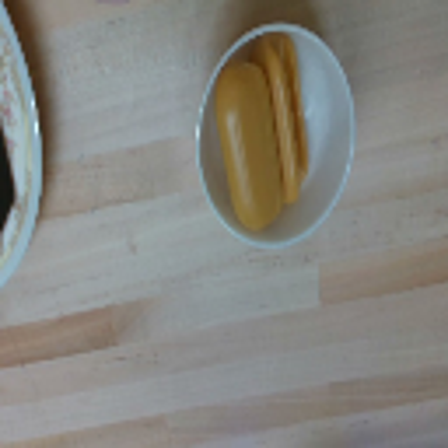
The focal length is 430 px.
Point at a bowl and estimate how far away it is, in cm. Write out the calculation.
Position in the image: (327, 99)
Opposite edges: (197, 136), (355, 136)
Span in the image = 355 - 197 = 158 px
Real span ≈ 11.1 cm
Depth = focal length * real span / span in the image = 430 * 11.1 / 158 = 30.2 cm
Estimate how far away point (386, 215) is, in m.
0.368
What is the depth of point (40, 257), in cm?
38.5
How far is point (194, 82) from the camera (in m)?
0.330
